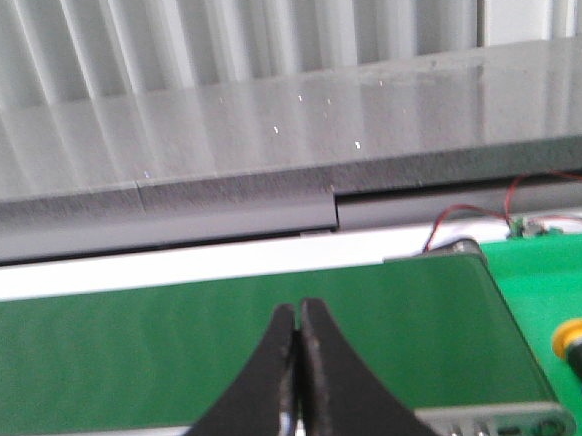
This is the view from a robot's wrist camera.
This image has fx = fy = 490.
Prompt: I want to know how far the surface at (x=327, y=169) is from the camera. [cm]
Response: 55.1 cm

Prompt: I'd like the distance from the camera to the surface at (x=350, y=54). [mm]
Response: 976 mm

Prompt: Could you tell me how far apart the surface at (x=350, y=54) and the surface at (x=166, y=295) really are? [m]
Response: 0.727 m

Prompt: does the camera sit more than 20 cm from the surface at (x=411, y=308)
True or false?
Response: true

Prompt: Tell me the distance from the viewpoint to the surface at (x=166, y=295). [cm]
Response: 40.3 cm

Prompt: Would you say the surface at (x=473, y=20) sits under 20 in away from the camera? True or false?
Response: false

